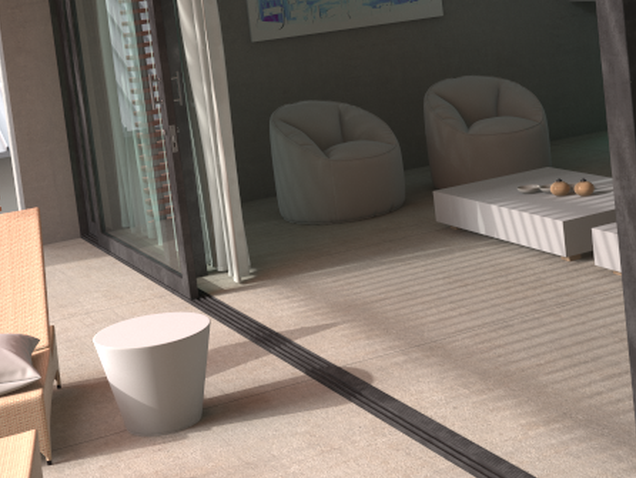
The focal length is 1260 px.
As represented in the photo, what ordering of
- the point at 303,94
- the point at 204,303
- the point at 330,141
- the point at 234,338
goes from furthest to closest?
1. the point at 303,94
2. the point at 330,141
3. the point at 204,303
4. the point at 234,338

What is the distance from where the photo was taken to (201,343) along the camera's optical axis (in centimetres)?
521

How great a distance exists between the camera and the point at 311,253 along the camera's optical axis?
313 inches

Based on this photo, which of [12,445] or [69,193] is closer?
[12,445]

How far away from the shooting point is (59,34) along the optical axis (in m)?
9.13

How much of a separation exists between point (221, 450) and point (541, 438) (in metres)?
1.23

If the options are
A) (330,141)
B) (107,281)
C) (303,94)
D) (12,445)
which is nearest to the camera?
(12,445)

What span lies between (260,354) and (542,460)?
1979 mm

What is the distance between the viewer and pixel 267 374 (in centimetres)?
581

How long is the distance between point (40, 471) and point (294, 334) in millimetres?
1948

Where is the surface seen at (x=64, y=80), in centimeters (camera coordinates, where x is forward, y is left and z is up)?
(920, 184, 115)

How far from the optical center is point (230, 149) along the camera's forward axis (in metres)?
7.33

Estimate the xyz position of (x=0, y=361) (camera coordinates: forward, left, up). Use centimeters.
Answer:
(508, 123, -46)

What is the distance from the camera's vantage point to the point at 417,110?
34.2 ft

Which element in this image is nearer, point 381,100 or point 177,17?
point 177,17

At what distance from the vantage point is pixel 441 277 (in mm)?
6984

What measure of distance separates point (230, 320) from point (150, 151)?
1.32 m

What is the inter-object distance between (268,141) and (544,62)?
2.67 metres

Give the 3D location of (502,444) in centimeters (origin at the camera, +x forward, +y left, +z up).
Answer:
(463, -67, -73)

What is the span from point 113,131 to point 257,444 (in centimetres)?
364

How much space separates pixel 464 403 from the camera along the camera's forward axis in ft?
16.7

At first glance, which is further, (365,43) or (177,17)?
(365,43)

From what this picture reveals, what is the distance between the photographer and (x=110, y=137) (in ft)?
27.0
